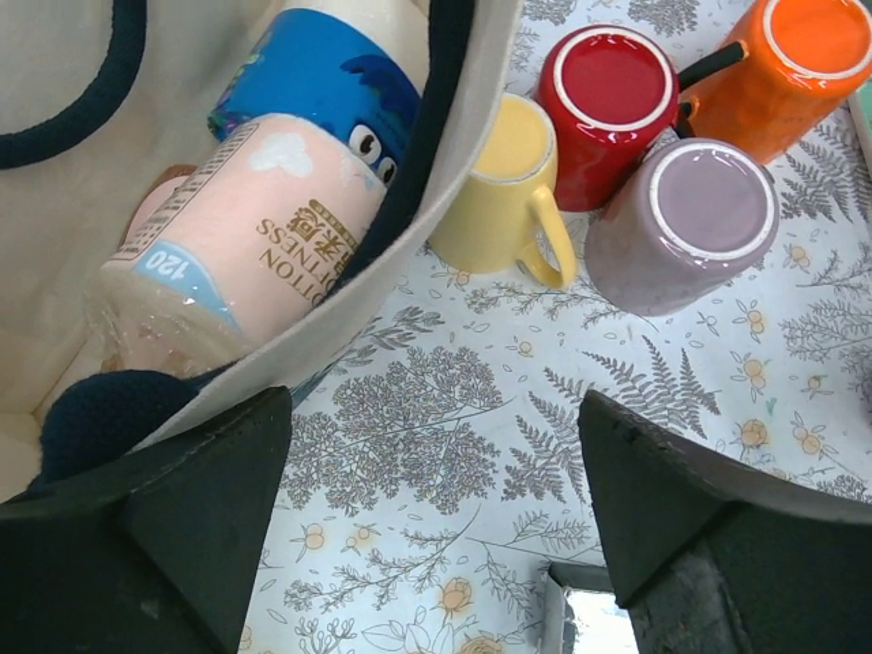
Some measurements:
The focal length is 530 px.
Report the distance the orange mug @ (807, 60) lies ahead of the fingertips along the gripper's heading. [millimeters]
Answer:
246 mm
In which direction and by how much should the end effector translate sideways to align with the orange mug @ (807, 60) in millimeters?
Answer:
221 mm right
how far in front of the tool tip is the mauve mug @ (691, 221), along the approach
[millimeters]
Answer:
152 mm
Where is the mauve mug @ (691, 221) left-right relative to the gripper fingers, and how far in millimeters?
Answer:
139 mm right
